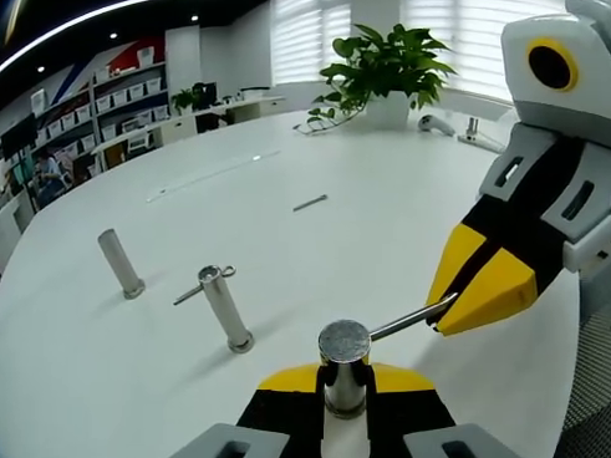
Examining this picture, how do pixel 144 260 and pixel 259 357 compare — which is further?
pixel 144 260

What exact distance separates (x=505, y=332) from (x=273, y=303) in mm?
179

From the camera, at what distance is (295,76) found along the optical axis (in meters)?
3.390

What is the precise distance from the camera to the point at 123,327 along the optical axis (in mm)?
176

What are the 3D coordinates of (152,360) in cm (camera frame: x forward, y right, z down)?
(15.1, -11.6, 9.1)

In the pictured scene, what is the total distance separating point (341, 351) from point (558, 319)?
8.07 inches

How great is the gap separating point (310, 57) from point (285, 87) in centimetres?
65.2

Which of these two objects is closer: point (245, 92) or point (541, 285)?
point (541, 285)

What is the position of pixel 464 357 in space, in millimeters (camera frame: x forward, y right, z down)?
(132, 101, 83)

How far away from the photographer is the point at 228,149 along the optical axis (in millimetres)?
641

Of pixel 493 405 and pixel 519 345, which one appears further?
pixel 519 345

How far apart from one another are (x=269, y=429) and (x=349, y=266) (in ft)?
0.565

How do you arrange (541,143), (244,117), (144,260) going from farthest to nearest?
1. (244,117)
2. (144,260)
3. (541,143)

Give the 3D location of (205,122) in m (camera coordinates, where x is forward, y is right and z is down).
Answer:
(3.349, -1.441, -1.511)

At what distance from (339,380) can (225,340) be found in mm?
105

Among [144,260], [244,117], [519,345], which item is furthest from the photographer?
[244,117]

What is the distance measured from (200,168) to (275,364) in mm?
479

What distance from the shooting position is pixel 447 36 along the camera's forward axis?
1.642 meters

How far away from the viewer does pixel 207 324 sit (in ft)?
0.590

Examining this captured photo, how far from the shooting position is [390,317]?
17.2 cm

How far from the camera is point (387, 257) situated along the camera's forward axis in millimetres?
230

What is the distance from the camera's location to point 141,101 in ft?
12.044

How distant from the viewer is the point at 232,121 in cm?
358.6
